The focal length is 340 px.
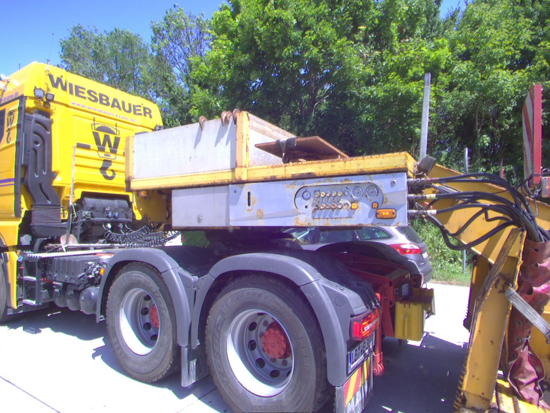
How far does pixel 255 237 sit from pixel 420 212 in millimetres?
1600

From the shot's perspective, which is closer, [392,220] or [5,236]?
[392,220]

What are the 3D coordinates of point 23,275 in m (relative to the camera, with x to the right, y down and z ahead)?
(-3.36, 0.89, 4.52)

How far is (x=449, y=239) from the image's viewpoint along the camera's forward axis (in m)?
2.06

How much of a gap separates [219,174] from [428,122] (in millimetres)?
1507

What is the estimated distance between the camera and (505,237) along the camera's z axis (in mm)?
2096

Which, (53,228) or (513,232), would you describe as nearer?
(513,232)

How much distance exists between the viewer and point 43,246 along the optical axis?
4909mm

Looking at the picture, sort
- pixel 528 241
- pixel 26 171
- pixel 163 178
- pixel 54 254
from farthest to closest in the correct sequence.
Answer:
1. pixel 26 171
2. pixel 54 254
3. pixel 163 178
4. pixel 528 241

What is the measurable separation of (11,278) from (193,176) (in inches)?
140

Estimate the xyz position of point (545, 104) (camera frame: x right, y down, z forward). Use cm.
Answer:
(127, -46, 159)

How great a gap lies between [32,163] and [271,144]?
3.78 m

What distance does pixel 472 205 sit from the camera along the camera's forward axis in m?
2.12

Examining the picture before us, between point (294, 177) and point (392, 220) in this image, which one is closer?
point (392, 220)

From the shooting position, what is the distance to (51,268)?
4.31 m

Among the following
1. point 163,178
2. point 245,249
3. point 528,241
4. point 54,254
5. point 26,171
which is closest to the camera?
point 528,241

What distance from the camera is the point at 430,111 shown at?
7.45 feet

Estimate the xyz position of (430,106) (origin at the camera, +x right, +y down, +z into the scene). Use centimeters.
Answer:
(105, -65, 227)

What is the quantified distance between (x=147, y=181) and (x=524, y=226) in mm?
2712

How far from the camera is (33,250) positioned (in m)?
4.77

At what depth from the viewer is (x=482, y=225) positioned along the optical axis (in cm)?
189

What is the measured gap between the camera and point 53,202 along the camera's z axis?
15.8 ft

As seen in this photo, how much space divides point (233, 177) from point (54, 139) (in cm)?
384
